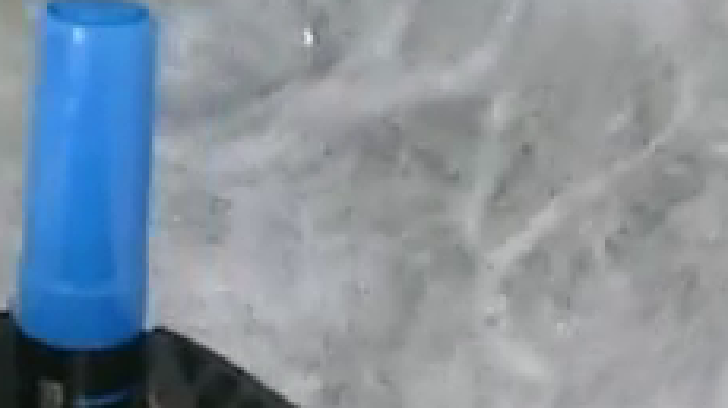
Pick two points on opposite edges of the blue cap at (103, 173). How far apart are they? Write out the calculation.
True size: about 1.0 cm
Edge pixels: (25, 169), (149, 176)
Size in the image = sqrt((149 - 25)^2 + (176 - 169)^2) = 124 px
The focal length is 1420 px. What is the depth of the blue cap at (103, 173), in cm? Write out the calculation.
Depth = focal length * true size / size in the image = 1420 * 1.0 / 124 = 11.5 cm
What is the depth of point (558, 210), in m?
0.18
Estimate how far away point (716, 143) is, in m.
0.17
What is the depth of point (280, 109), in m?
0.17
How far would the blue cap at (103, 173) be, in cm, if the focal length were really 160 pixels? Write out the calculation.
Depth = focal length * true size / size in the image = 160 * 1.0 / 124 = 1.3 cm
